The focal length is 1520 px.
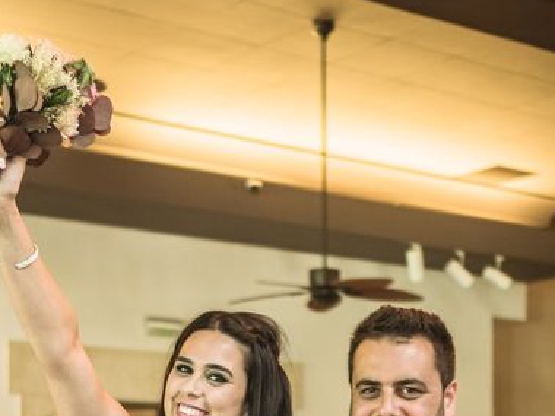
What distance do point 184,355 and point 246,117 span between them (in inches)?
305

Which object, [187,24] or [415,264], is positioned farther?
[415,264]

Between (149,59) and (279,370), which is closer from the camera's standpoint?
(279,370)

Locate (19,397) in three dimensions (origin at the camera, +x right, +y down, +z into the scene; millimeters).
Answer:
(-1931, 1423, 11342)

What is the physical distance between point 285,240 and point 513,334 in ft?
12.9

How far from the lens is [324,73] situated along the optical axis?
896 centimetres

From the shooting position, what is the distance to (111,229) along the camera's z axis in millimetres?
11997

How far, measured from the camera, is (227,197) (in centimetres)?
1131

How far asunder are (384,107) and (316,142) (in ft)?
3.62

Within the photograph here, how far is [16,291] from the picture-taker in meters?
2.53

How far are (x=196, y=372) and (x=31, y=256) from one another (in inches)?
16.1

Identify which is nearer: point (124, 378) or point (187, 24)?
point (187, 24)

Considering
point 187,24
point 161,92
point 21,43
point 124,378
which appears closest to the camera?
point 21,43

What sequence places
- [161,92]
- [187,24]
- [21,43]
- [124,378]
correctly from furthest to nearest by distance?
1. [124,378]
2. [161,92]
3. [187,24]
4. [21,43]

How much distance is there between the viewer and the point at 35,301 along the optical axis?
2536 millimetres

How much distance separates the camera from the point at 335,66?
30.1 ft

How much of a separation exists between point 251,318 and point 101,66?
657 cm

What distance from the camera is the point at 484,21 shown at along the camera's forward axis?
723 cm

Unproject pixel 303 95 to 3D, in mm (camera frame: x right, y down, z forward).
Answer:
(166, -729, 9844)

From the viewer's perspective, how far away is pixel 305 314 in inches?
517

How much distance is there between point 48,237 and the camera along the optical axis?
11576 mm

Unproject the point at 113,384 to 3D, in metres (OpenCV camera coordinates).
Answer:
(-1.29, 1.38, 11.87)

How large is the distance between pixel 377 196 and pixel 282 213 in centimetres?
149
